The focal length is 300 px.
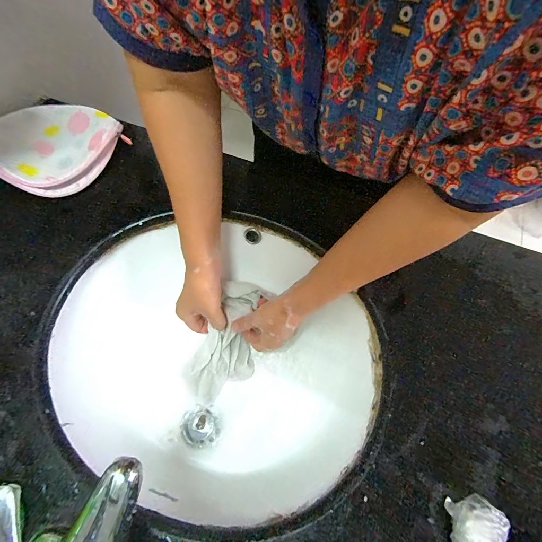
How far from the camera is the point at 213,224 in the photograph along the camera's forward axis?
0.398m

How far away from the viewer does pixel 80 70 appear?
56.4 cm

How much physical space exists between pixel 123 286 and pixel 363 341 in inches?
15.07

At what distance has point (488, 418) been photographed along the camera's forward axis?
13.44 inches

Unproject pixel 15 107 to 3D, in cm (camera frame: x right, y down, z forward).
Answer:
(-41.3, -26.3, 49.0)

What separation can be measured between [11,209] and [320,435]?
21.79 inches

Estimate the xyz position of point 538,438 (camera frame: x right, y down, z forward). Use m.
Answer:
(0.290, 0.182, 0.330)

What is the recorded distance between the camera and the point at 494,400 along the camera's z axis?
0.353 m

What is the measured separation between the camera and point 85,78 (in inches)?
22.71

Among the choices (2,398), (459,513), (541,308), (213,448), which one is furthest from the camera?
(213,448)

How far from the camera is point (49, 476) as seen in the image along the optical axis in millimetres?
319

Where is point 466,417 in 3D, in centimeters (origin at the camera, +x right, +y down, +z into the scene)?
(22.1, 16.5, 34.3)

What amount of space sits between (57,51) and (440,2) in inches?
24.81

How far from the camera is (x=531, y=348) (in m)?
0.375

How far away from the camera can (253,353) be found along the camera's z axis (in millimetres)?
499

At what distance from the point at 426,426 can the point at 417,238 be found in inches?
8.24

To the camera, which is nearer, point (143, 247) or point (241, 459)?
point (241, 459)

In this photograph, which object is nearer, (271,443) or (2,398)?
(2,398)

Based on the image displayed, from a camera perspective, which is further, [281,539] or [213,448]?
[213,448]

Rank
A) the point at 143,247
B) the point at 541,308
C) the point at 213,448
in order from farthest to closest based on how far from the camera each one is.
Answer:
the point at 143,247 → the point at 213,448 → the point at 541,308

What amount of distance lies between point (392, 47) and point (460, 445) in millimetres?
380

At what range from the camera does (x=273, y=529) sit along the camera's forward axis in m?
0.300

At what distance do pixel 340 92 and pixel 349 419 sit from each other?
389mm
